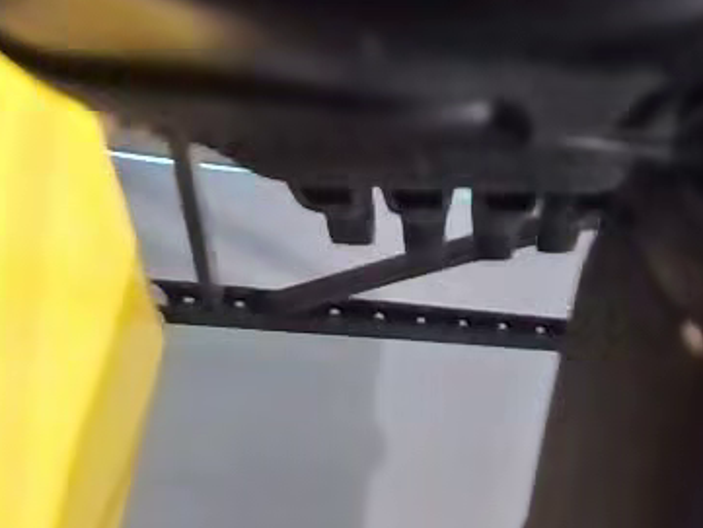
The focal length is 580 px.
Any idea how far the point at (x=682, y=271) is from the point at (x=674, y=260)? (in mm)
Roughly 1 millimetre
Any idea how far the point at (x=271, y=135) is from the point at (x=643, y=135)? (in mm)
Roughly 30 millimetres
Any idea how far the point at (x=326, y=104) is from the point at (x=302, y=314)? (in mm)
Roughly 612 millimetres
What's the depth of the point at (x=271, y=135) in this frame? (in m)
Roughly 0.050 metres
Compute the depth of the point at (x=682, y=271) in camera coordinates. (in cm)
Roughly 4.3 centimetres
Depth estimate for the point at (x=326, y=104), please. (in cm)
Roughly 4.5 centimetres
